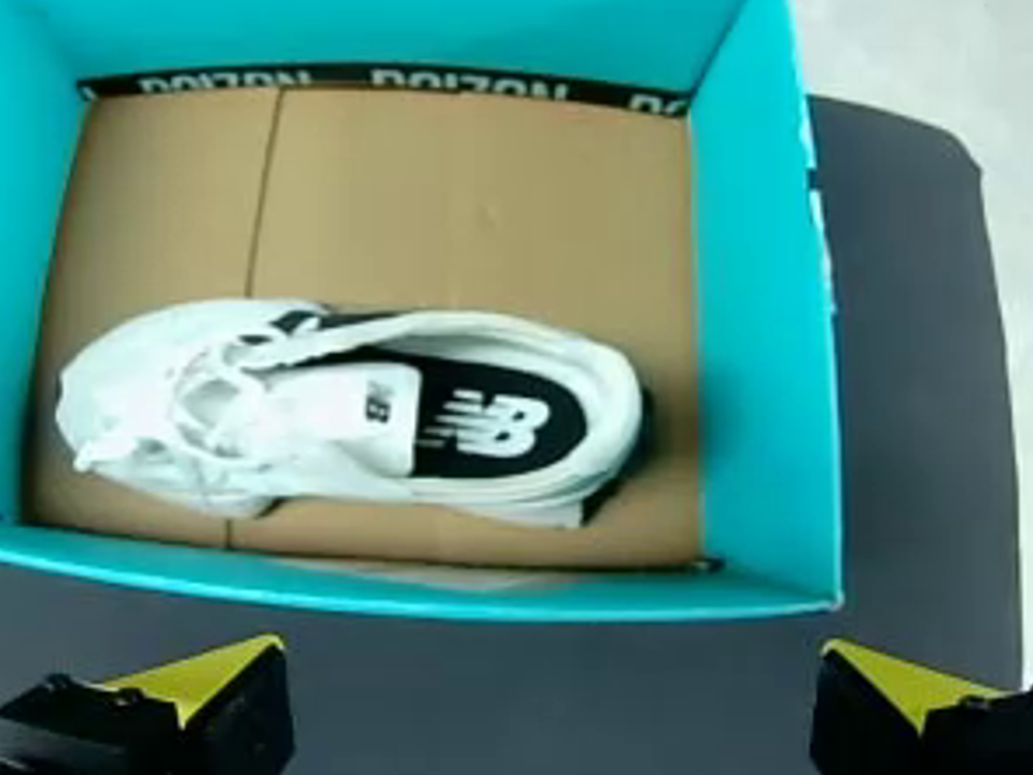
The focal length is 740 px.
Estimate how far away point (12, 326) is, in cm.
33.3
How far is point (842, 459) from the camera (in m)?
0.413
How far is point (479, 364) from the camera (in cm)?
33.9
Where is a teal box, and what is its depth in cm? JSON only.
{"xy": [678, 22], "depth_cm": 34.4}
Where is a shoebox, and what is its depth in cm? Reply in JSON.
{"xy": [539, 120], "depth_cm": 41.7}
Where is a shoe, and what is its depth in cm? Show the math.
Location: (228, 406)
Edge pixels: (346, 498), (352, 316)
Apparent size = sqrt((352 - 346)^2 + (498 - 316)^2) = 182 px
True size ≈ 7.7 cm
Distance from the camera = focal length * true size / apparent size = 740 * 7.7 / 182 = 31.3 cm
